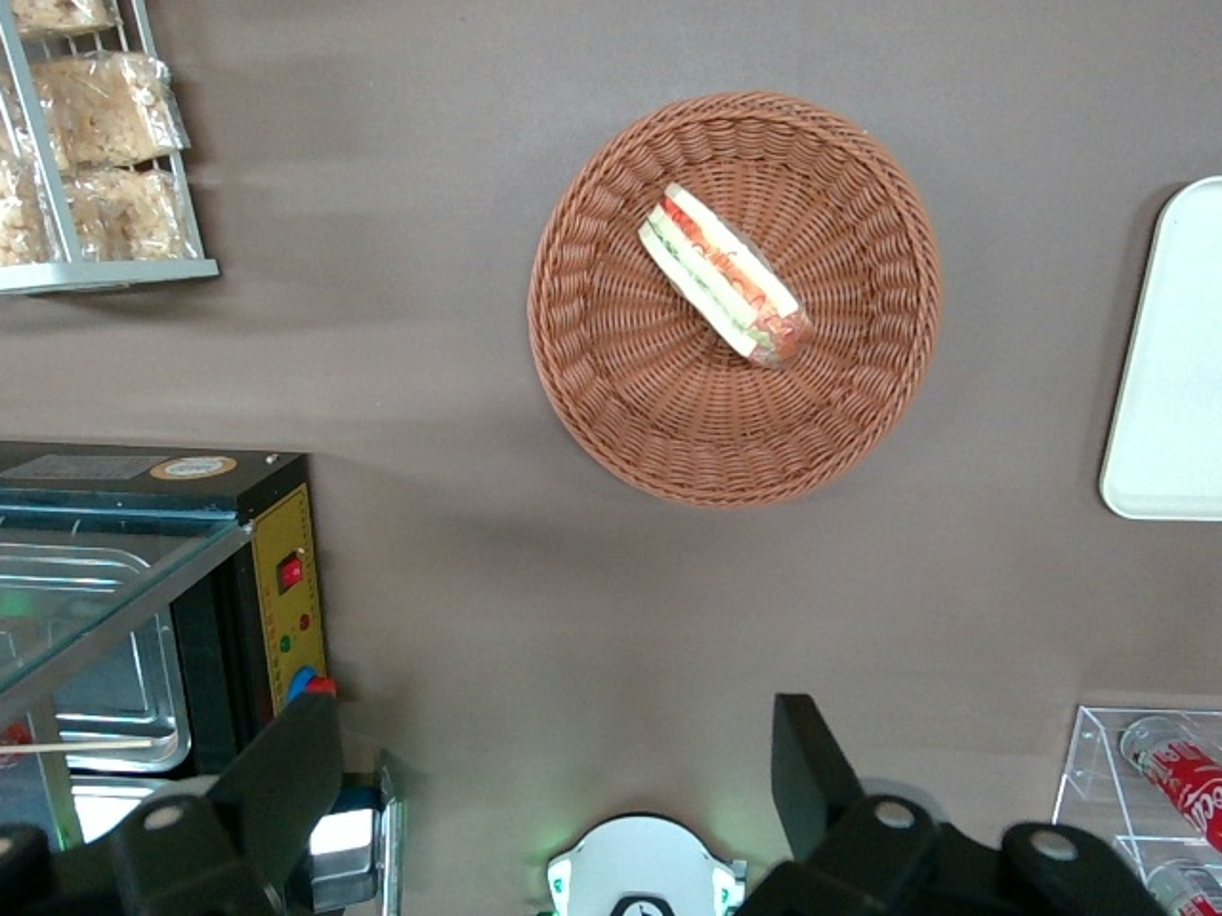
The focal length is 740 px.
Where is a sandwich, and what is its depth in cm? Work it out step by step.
Position in the image: (720, 275)
Opposite edges: (694, 305), (753, 250)
Apparent size = sqrt((753 - 694)^2 + (305 - 250)^2) = 81 px
True size: about 5.1 cm
Depth = focal length * true size / apparent size = 740 * 5.1 / 81 = 46.6 cm
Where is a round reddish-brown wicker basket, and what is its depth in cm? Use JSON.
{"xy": [613, 384], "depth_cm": 59.5}
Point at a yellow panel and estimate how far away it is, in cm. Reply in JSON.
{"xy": [287, 592], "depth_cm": 59.6}
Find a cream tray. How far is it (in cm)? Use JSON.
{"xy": [1167, 363], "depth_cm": 58.4}
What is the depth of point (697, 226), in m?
0.502
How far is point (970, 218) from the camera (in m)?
0.559
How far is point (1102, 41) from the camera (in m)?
0.522
